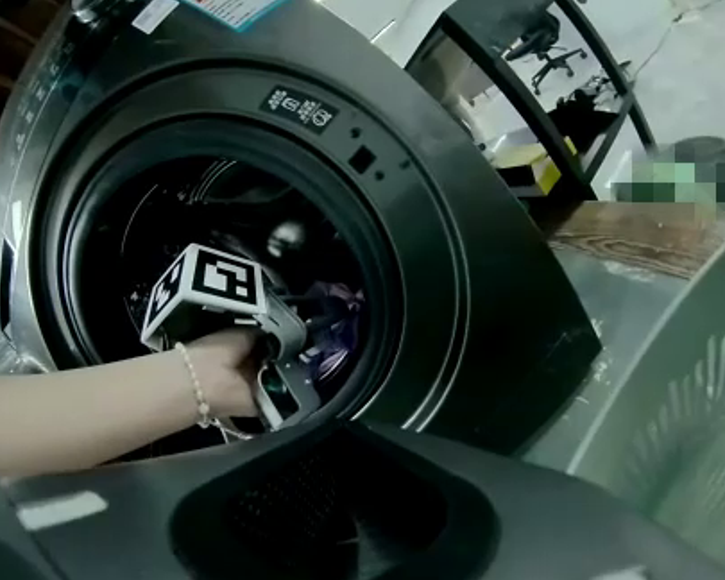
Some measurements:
farther target (pixel x=514, y=276, pixel x=240, y=86): pixel x=514, y=276
farther target (pixel x=145, y=385, pixel x=344, y=47): pixel x=344, y=47
depth at pixel x=351, y=133 (centimetres): 20
